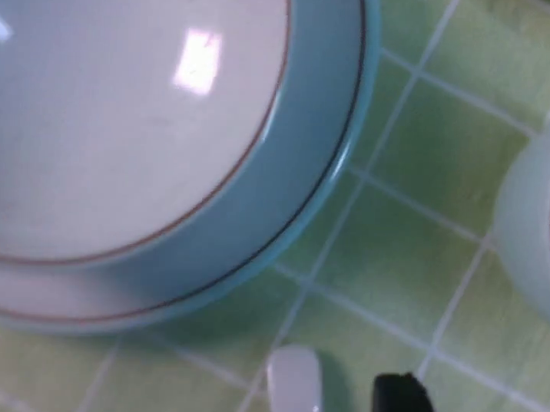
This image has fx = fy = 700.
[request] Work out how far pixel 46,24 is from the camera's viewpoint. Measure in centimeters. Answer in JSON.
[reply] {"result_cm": 23}
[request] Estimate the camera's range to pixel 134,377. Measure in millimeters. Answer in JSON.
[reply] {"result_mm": 233}
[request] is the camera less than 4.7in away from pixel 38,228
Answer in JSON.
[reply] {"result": false}
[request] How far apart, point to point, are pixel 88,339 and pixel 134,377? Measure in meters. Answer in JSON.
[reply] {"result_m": 0.02}
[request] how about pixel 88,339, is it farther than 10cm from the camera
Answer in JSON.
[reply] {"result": true}
